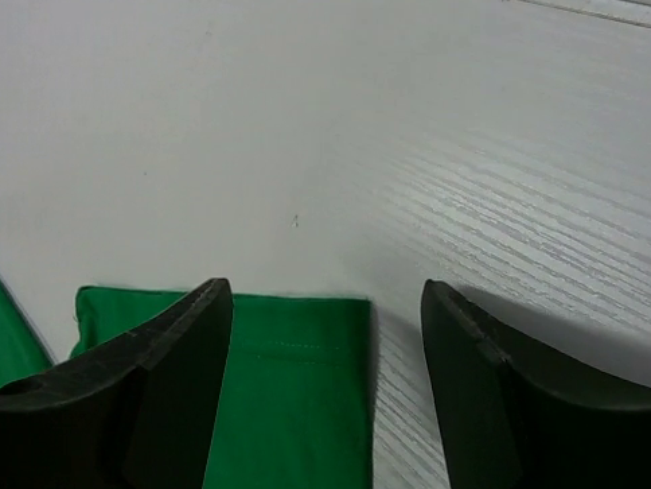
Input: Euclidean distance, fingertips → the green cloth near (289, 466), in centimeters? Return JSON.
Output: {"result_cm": 7.0}
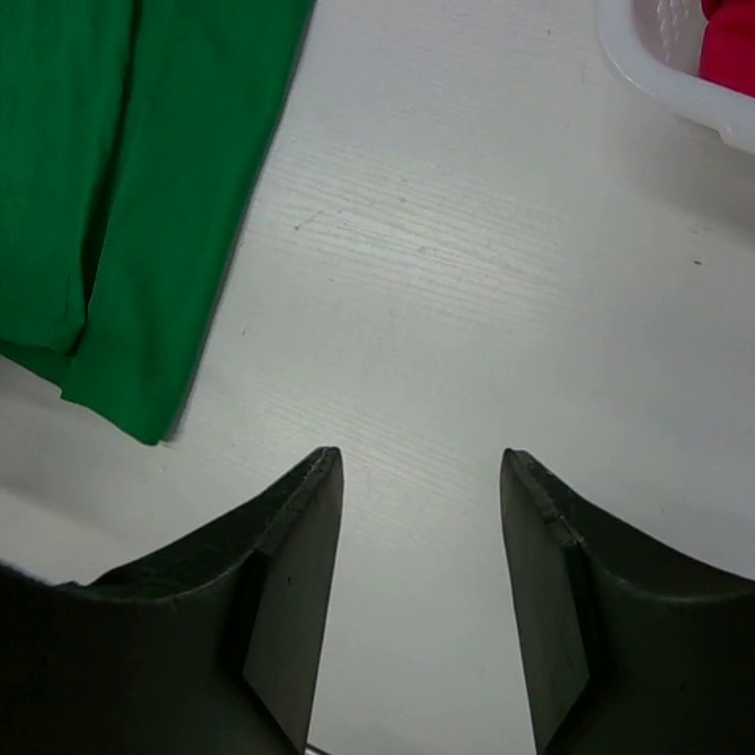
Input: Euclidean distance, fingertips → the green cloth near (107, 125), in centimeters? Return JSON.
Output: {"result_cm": 34.2}
